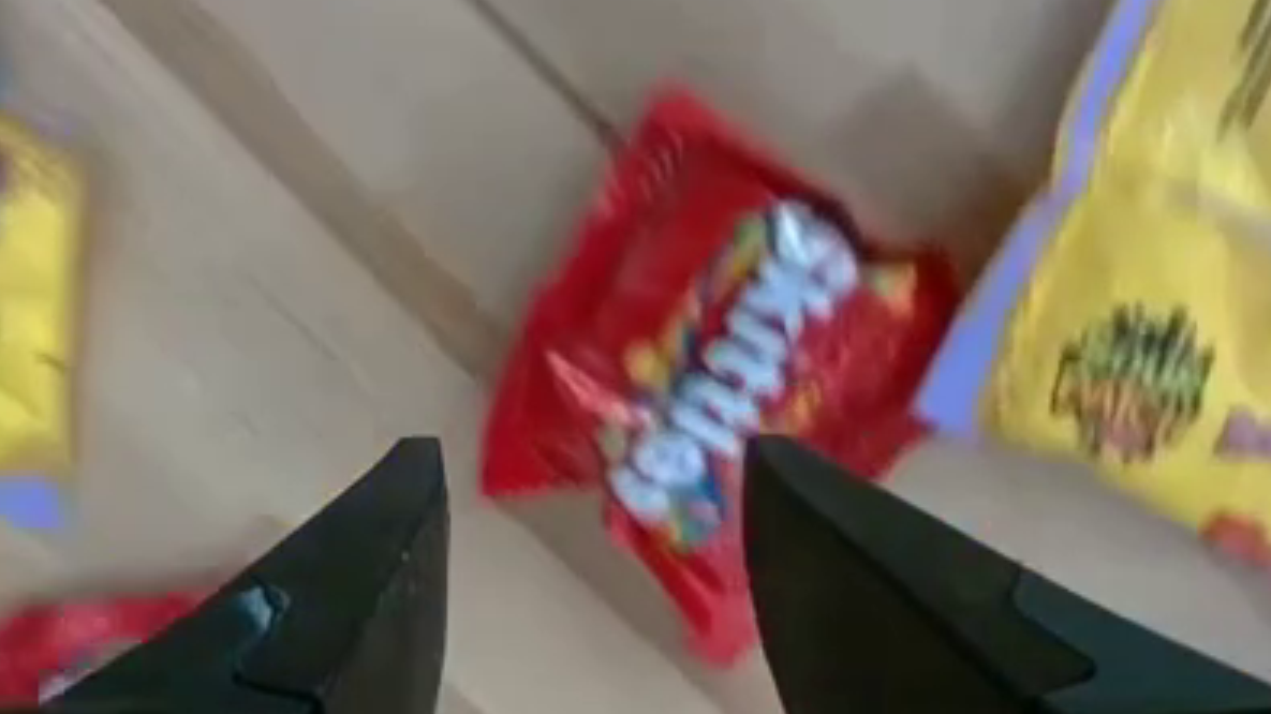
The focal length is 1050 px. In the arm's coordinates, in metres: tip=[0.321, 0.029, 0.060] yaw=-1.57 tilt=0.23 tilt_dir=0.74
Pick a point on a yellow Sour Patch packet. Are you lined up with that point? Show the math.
Yellow Sour Patch packet: pixel (1269, 252)
Going straight down, the gripper lands at: (645, 369)
Offset right in the picture: about 0.090 m
Offset up in the picture: about 0.019 m
Picture right, in the arm's axes = (cos(yaw), sin(yaw)) = (cos(-1.57), sin(-1.57)) = (0.001, -1.000)
Picture up, in the arm's axes = (-sin(yaw), cos(yaw)) = (1.000, 0.001)
Move = offset right * picture right + offset up * picture up = 0.090 * (0.001, -1.000) + 0.019 * (1.000, 0.001) = (0.019, -0.090) m
New position = tip + move = (0.321, 0.029) + (0.019, -0.090) = (0.340, -0.061) m
Length of the move = sqrt(0.019^2 + (-0.090)^2) = 0.092 m
Lined up (within 0.02 m)? 0.092 >= 0.02, so no
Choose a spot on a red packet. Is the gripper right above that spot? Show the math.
Red packet: pixel (732, 323)
Going straight down, the gripper lands at: (645, 369)
Offset right in the picture: about 0.012 m
Offset up in the picture: about 0.007 m
Picture right, in the arm's axes = (cos(yaw), sin(yaw)) = (cos(-1.57), sin(-1.57)) = (0.001, -1.000)
Picture up, in the arm's axes = (-sin(yaw), cos(yaw)) = (1.000, 0.001)
Move = offset right * picture right + offset up * picture up = 0.012 * (0.001, -1.000) + 0.007 * (1.000, 0.001) = (0.007, -0.012) m
New position = tip + move = (0.321, 0.029) + (0.007, -0.012) = (0.328, 0.017) m
Length of the move = sqrt(0.007^2 + (-0.012)^2) = 0.014 m
Lined up (within 0.02 m)? 0.014 < 0.02, so yes
